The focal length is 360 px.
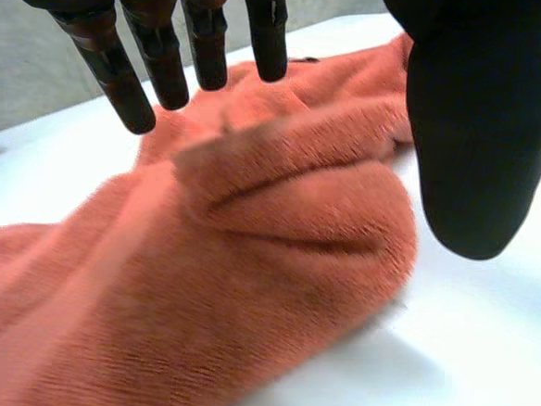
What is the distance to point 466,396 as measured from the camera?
13.5cm

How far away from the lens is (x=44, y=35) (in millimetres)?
598

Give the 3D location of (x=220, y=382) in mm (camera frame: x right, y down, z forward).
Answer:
(-20, 72, 146)

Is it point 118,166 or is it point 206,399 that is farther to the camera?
point 118,166

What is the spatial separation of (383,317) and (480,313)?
0.140 feet

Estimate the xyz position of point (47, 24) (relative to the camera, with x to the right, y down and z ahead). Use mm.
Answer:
(-368, -295, 596)

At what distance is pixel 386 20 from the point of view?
748mm

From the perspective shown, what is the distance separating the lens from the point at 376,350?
0.509 ft

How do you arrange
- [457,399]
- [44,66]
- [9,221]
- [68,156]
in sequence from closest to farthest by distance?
[457,399]
[9,221]
[68,156]
[44,66]

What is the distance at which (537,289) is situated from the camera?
0.539 feet

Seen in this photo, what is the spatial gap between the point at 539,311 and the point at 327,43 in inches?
23.91

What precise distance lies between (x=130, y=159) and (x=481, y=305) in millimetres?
316

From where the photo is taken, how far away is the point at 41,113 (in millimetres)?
633

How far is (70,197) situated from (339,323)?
0.843ft

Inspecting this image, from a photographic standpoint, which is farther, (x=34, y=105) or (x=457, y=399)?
(x=34, y=105)

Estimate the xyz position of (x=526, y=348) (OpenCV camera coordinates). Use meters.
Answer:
(0.104, 0.059, 0.145)

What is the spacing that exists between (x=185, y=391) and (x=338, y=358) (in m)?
0.064

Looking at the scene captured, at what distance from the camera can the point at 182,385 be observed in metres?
0.143

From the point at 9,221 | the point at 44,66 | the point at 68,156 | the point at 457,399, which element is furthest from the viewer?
the point at 44,66

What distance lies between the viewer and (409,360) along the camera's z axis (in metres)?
0.150

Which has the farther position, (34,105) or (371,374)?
(34,105)

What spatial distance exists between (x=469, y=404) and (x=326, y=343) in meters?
0.057

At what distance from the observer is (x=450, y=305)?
167 mm
